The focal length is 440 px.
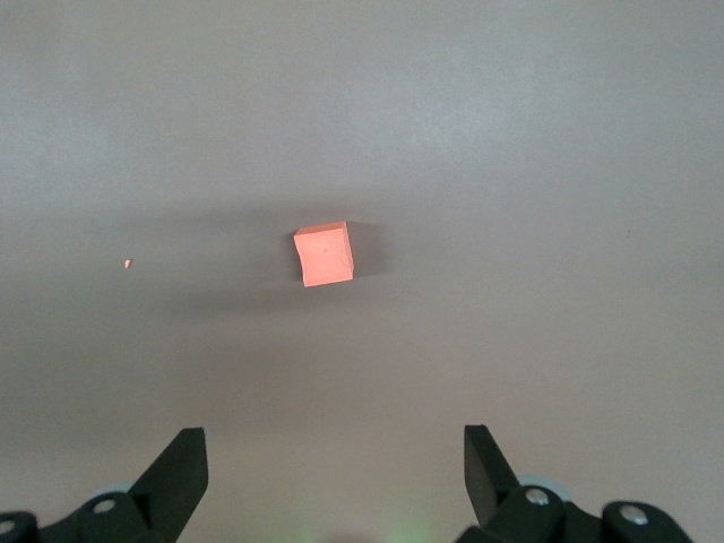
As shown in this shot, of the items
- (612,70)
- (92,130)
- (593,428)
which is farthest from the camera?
(593,428)

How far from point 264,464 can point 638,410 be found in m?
0.552

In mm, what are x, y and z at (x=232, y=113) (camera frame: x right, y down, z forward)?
(-160, -194, 528)

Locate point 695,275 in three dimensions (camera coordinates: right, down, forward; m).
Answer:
(0.430, 0.003, 0.564)

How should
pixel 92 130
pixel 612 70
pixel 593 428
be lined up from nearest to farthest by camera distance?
pixel 612 70, pixel 92 130, pixel 593 428

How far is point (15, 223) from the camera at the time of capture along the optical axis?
1.874 ft

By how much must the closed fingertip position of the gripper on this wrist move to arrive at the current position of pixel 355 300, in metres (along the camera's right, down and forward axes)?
(-0.001, -0.024, 0.423)

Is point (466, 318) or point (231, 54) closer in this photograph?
point (231, 54)

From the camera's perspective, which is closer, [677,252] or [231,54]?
[231,54]

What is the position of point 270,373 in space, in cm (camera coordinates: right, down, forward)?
(-13.3, 14.2, 61.9)

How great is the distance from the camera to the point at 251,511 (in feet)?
2.244

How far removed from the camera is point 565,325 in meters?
0.587

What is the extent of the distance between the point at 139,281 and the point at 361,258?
301 mm

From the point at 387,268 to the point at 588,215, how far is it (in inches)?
10.33

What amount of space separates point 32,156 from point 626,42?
2.397ft

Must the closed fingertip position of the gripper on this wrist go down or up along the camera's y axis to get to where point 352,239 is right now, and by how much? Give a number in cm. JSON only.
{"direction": "up", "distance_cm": 10.4}

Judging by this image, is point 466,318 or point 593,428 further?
point 593,428

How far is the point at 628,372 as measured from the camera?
603 millimetres

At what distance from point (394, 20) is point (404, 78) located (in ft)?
0.207

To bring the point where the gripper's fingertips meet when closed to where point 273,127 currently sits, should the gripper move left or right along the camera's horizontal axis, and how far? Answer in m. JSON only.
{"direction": "left", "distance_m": 0.101}

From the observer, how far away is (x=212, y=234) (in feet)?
1.866

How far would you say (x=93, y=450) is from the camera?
662mm

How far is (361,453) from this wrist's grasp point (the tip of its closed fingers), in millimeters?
528

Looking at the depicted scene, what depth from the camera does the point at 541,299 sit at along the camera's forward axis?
579mm

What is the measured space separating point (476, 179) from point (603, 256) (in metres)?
0.195

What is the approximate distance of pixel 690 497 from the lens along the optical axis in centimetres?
65.3

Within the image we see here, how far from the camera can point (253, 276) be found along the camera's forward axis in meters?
0.582
